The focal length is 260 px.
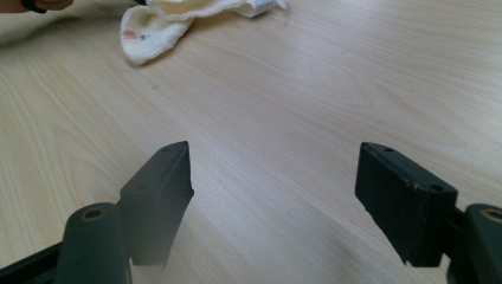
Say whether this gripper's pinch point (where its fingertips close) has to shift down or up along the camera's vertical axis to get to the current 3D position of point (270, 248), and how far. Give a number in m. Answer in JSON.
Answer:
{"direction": "down", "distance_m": 0.047}

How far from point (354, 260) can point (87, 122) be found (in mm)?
206

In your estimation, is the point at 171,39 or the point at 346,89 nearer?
the point at 346,89

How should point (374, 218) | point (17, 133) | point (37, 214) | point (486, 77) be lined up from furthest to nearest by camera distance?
point (17, 133), point (486, 77), point (37, 214), point (374, 218)

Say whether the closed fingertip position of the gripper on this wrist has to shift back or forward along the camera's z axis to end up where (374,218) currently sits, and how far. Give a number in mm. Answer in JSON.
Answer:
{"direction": "back", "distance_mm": 25}

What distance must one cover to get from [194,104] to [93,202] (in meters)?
0.094

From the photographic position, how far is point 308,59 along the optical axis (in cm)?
21.6

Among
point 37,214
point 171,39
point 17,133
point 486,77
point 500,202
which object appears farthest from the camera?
point 171,39

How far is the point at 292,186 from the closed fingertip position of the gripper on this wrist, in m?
0.042

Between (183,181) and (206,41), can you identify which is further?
(206,41)

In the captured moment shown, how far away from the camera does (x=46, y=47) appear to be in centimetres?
28.9

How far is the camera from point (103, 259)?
5.0 cm

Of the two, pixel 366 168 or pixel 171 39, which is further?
pixel 171 39

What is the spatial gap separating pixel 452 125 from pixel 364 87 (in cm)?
6.0

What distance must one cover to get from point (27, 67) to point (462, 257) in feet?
1.191

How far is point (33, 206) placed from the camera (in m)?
0.158

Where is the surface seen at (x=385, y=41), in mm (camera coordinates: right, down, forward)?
(115, -85, 219)

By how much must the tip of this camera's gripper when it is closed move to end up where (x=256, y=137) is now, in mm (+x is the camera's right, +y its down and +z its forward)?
(-5, -9, 59)

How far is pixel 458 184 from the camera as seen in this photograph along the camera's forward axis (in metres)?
0.136

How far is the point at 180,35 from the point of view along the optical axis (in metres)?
0.263

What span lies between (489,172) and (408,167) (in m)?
0.103

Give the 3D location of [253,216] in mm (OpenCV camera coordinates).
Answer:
(2, 40, 138)

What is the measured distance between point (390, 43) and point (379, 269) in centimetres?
18.4

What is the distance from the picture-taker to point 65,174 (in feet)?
0.559

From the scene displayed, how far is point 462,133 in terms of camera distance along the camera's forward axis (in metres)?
0.155

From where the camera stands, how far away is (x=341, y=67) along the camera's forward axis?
0.205 metres

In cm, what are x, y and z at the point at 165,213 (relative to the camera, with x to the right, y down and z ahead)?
(-2.4, 2.0, 7.1)
